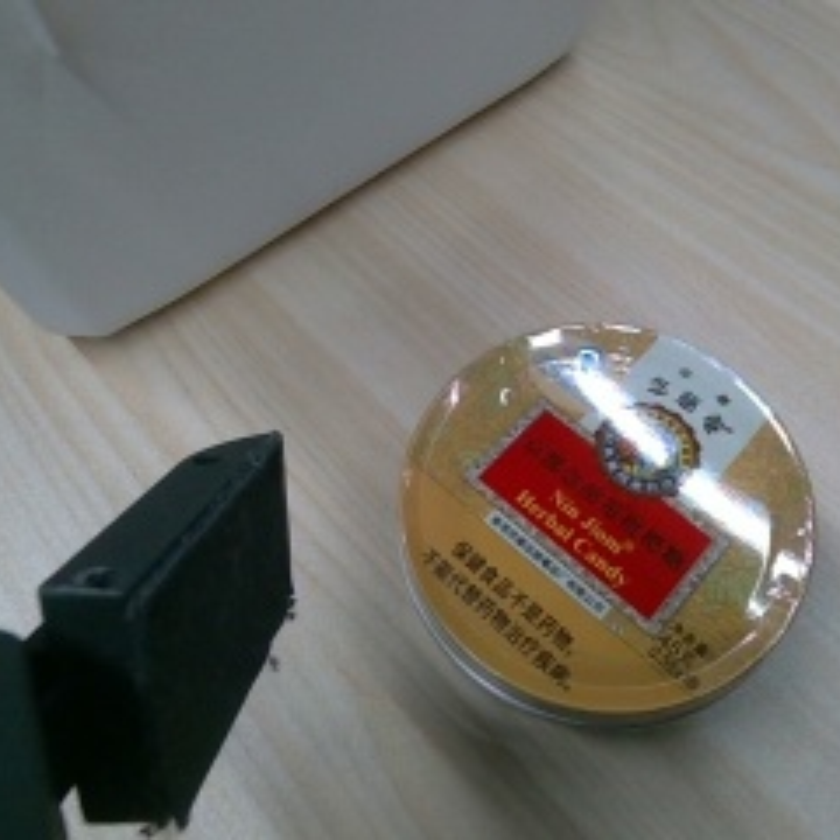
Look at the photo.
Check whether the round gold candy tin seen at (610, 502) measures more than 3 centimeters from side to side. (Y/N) Y.
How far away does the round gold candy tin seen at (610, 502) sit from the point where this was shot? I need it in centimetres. Roughly 12 centimeters.
